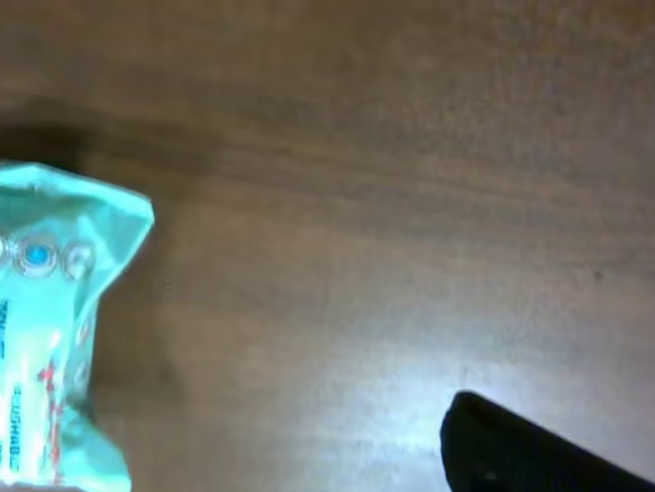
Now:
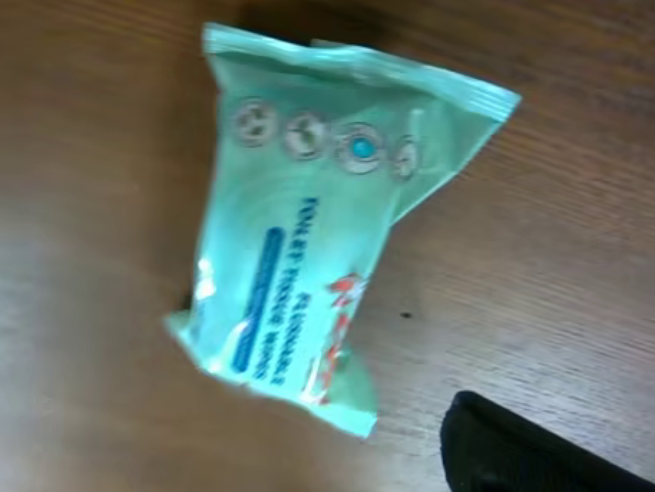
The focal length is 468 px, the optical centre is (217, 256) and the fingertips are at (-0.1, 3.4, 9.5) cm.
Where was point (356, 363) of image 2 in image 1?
[96, 436]
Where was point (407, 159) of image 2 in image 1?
[77, 260]
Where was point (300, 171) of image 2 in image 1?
out of view
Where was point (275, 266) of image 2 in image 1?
out of view
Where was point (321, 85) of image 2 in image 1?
[6, 201]
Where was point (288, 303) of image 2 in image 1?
[4, 397]
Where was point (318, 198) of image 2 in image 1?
[7, 303]
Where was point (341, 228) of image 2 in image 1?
[32, 326]
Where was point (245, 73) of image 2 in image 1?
out of view
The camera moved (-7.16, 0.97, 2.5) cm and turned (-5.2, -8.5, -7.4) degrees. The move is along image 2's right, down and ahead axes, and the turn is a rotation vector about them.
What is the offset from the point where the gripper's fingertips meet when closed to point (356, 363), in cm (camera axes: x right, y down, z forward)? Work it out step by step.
Same point in image 1: (96, 436)
Lens distortion: small
Corrected for the turn = (96, 436) rotated by (5.2, 8.5, 7.4) degrees = (152, 373)
Shift in x = 152 − 356 = -204 px
Pixels from centre = 152 − 217 = -65 px
Depth = (focal length × move right − pixels from centre × move ahead) ÷ shift = (468 × (-7.16) − (-65) × 2.5) ÷ (-204) = (-3350.88 − (-162.5)) ÷ (-204) = -3188.38 ÷ (-204) = 15.6 cm
Right of the camera = (x − centre x) × depth ÷ focal length = (356 − 217) × 15.6 ÷ 468 = 4.6 cm
Down from the camera = (y − centre y) × depth ÷ focal length = (363 − 256) × 15.6 ÷ 468 = 3.6 cm
From the fingertips = (right, down, depth) − fingertips = (4.6, 3.6, 15.6) − (-0.1, 3.4, 9.5) = (4.7, 0.2, 6.1) cm
Is that point where the fingertips would close? no
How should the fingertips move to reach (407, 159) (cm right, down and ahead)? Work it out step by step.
Same point in image 1: (77, 260)
Lens distortion: small
Corrected for the turn = (77, 260) rotated by (5.2, 8.5, 7.4) degrees = (153, 205)
Shift in x = 153 − 407 = -254 px
Pixels from centre = 153 − 217 = -64 px
Depth = (focal length × move right − pixels from centre × move ahead) ÷ shift = (468 × (-7.16) − (-64) × 2.5) ÷ (-254) = (-3350.88 − (-160)) ÷ (-254) = -3190.88 ÷ (-254) = 12.6 cm
Right of the camera = (x − centre x) × depth ÷ focal length = (407 − 217) × 12.6 ÷ 468 = 5.1 cm
Down from the camera = (y − centre y) × depth ÷ focal length = (159 − 256) × 12.6 ÷ 468 = -2.6 cm
From the fingertips = (right, down, depth) − fingertips = (5.1, -2.6, 12.6) − (-0.1, 3.4, 9.5) = (5.2, -6.0, 3.1) cm
Is that point where the fingertips would close? no
